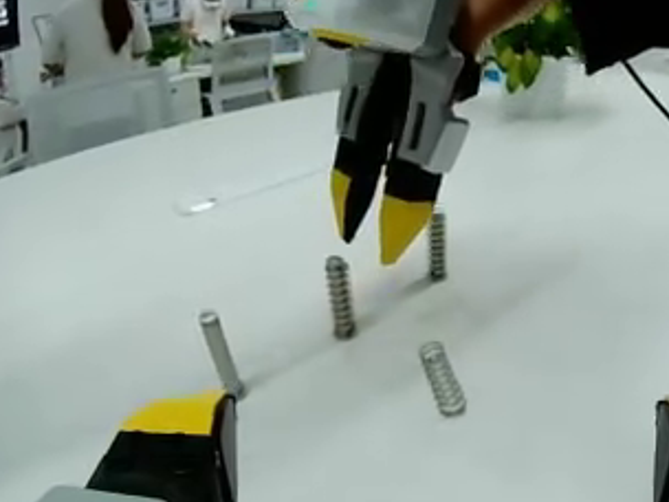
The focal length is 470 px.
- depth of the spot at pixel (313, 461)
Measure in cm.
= 22.7
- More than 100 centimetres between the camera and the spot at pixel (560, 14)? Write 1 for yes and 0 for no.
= 0
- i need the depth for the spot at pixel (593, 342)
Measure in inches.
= 10.5
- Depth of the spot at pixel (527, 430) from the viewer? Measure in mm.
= 219
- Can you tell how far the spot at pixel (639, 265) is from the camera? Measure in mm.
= 331
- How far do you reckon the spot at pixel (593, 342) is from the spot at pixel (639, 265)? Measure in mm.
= 119
